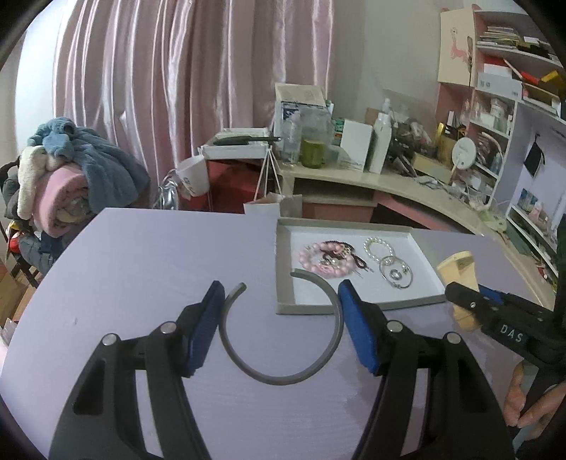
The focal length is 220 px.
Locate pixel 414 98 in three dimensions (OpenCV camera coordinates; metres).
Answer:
(0.726, -0.728, 0.859)

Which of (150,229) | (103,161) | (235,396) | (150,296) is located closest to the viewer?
(235,396)

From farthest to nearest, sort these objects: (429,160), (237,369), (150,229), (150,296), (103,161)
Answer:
1. (429,160)
2. (103,161)
3. (150,229)
4. (150,296)
5. (237,369)

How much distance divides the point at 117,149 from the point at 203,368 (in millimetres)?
1103

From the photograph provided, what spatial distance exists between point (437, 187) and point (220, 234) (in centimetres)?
93.8

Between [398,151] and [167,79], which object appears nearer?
[167,79]

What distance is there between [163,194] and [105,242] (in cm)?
46.2

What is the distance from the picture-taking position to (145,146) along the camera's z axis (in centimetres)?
89.2

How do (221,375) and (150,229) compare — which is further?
(150,229)

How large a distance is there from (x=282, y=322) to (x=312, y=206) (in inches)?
22.99

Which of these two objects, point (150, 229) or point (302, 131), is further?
point (302, 131)

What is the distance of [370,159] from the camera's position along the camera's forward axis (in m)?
0.795

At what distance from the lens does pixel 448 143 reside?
82.1 centimetres

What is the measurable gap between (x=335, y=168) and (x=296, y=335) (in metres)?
0.676

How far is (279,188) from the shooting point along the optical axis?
675 mm

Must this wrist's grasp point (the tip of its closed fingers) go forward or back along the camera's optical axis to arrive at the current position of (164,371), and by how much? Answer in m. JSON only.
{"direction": "back", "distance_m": 0.083}

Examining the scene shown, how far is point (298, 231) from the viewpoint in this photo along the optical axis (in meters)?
0.416

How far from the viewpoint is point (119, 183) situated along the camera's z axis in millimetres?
760

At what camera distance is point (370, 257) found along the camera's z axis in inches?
14.61

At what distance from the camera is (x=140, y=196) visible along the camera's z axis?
976 mm

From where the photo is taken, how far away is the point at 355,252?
1.247 feet

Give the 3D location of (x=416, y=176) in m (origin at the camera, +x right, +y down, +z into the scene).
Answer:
(0.621, -0.254, 0.841)

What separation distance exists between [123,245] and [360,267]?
0.442 meters

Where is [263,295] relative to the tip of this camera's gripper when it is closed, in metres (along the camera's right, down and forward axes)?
(-0.026, 0.055, 0.163)

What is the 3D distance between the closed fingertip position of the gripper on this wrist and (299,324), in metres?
0.155

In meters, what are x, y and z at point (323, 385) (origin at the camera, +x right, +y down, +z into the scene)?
(0.046, 0.170, 0.193)

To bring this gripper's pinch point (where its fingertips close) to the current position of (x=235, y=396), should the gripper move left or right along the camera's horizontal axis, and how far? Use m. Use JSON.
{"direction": "left", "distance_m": 0.049}
